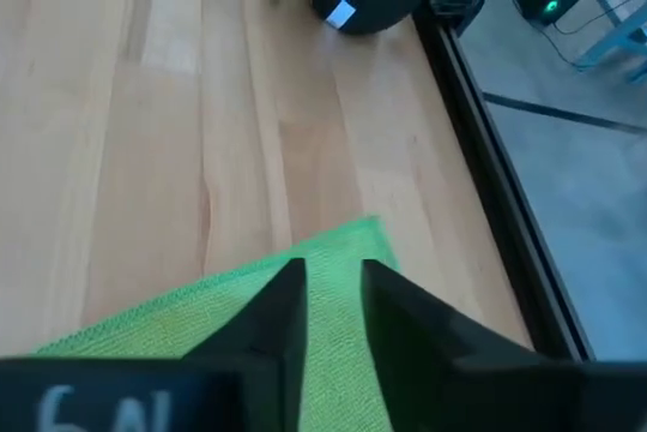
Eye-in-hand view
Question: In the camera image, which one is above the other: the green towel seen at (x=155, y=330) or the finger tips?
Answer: the finger tips

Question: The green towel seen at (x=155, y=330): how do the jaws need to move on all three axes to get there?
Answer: left: 64 mm, then down: 41 mm, then forward: 34 mm

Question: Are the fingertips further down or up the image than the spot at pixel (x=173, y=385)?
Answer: up

